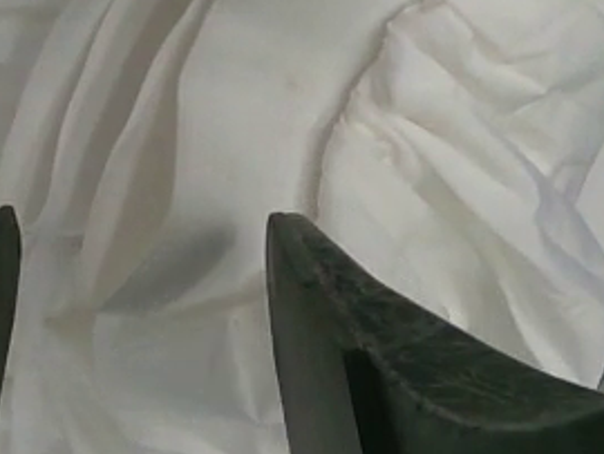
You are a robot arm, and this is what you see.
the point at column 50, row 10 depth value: 8.0 in
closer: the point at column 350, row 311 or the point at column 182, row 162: the point at column 350, row 311
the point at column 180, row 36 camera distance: 6.8 in
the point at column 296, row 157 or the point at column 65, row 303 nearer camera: the point at column 296, row 157
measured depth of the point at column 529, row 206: 7.5 in
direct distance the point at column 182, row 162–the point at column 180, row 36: 1.0 in
